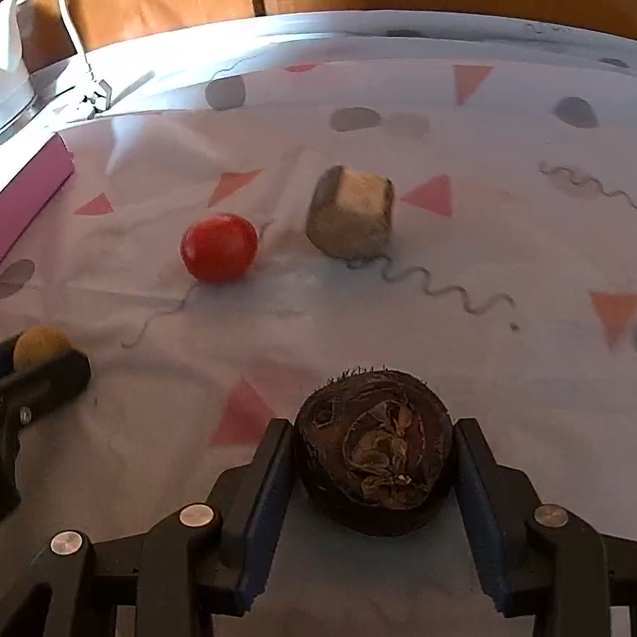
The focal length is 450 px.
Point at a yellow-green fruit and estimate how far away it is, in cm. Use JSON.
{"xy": [43, 342], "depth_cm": 13.4}
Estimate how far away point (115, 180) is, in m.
0.230
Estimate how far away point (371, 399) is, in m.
0.111
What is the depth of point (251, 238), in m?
0.169
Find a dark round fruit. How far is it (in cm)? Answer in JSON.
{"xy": [375, 434], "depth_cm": 10.5}
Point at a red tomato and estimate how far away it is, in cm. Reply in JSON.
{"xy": [217, 250], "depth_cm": 16.1}
